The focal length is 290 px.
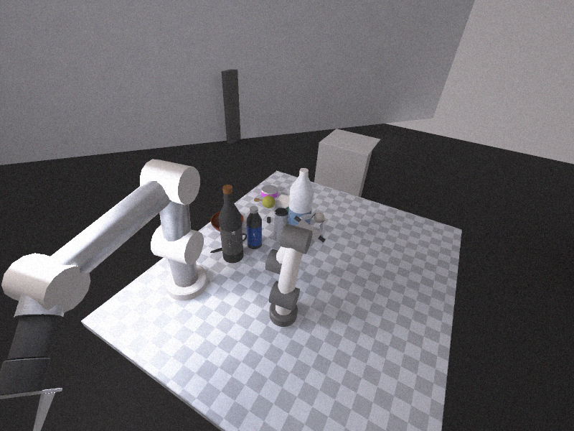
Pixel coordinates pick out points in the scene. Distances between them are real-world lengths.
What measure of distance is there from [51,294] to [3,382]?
0.154 m

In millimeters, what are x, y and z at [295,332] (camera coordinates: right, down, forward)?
(26, 343, 846)

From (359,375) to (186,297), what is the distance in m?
0.551

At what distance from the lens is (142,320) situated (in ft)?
2.789

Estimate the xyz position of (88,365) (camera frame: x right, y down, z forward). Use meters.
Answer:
(-1.095, 0.830, 1.587)

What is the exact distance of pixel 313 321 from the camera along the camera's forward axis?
34.55 inches

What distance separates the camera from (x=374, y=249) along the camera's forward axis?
1149mm

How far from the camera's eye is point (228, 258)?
3.413 ft

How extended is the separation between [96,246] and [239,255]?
1.596ft

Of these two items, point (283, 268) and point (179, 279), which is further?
point (179, 279)

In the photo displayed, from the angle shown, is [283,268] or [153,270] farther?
[153,270]

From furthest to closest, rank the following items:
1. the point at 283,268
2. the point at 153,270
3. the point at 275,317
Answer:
the point at 153,270
the point at 275,317
the point at 283,268

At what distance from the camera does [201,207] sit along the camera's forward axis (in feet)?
9.254

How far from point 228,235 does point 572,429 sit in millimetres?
2004

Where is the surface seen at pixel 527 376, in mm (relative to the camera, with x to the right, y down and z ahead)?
(1393, 932, 1664)

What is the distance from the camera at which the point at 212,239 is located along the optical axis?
3.763 ft

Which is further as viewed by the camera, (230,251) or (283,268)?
(230,251)

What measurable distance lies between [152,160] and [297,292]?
52.5 centimetres

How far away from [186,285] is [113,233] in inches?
12.88

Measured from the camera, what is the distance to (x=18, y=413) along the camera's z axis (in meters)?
1.396

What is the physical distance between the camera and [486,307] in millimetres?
2042

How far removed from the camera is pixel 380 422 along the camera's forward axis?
2.210 feet

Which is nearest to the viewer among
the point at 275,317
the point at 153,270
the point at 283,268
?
the point at 283,268
